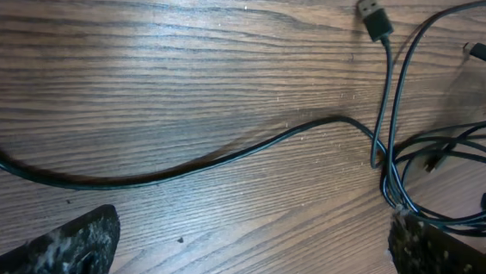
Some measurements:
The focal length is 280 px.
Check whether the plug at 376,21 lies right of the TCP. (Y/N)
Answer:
Y.
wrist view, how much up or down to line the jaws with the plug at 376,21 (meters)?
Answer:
0.050 m up.
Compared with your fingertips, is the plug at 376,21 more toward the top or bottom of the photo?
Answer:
Top.
